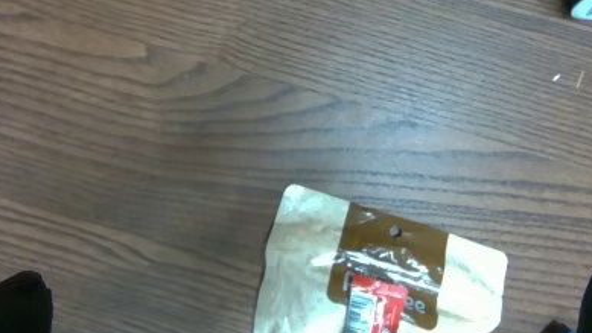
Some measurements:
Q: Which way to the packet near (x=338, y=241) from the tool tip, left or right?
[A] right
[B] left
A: [A]
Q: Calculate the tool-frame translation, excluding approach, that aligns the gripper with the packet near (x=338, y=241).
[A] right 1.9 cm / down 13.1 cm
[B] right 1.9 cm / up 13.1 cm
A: [A]
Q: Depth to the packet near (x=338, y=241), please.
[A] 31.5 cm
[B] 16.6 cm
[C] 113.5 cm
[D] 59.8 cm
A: [A]
